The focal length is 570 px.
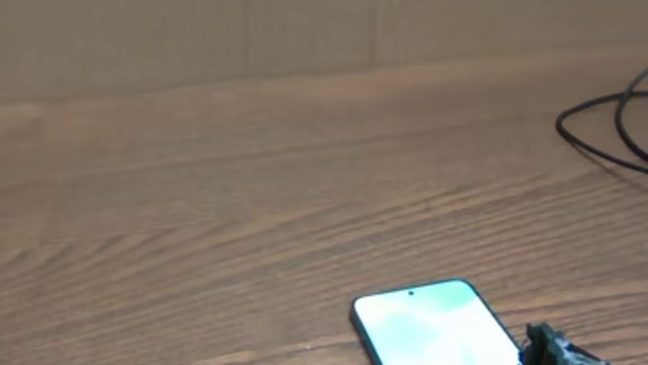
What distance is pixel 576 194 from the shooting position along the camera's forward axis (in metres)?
0.457

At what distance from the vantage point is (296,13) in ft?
2.000

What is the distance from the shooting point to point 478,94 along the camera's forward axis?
0.613m

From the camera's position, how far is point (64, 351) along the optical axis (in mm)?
299

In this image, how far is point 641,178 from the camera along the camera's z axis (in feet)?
1.580

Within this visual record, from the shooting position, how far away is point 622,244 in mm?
409

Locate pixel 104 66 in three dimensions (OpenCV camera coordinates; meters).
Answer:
(-0.229, -0.121, 0.569)

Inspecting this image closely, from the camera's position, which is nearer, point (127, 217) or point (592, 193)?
point (127, 217)

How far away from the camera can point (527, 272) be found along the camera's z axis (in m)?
0.379

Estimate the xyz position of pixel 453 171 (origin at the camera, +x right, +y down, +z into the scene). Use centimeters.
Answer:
(10.3, -0.9, 47.9)

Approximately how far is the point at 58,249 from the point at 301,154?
0.212 m

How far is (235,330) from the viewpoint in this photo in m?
0.321

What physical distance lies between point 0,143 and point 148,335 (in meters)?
0.285

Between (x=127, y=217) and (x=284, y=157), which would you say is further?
(x=284, y=157)

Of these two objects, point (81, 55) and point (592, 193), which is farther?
point (81, 55)

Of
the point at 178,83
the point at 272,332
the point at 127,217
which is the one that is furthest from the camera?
the point at 178,83

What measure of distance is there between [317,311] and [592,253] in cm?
19.1

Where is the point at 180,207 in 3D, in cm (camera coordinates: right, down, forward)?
(-10.7, 1.8, 41.7)

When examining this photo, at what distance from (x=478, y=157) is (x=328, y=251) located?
18.4 centimetres

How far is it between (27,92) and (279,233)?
340 mm

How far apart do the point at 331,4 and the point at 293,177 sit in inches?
9.72

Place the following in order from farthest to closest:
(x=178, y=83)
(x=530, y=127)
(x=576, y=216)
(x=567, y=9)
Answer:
(x=567, y=9) > (x=178, y=83) > (x=530, y=127) > (x=576, y=216)

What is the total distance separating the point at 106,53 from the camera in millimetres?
564
